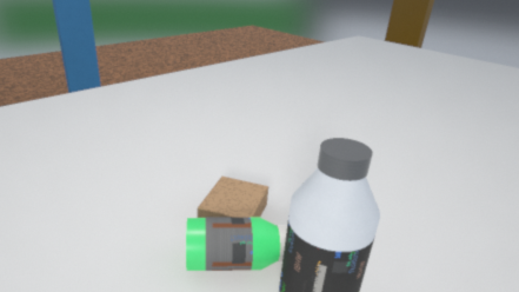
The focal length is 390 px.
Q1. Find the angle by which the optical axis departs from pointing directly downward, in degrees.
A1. about 64 degrees

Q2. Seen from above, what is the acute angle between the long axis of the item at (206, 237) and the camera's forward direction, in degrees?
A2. about 81 degrees

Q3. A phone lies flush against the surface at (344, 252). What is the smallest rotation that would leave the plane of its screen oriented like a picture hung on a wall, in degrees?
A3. about 1 degree

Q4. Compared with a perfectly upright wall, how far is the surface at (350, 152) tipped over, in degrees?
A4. about 90 degrees

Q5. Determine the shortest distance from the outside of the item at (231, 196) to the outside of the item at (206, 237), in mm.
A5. about 6 mm

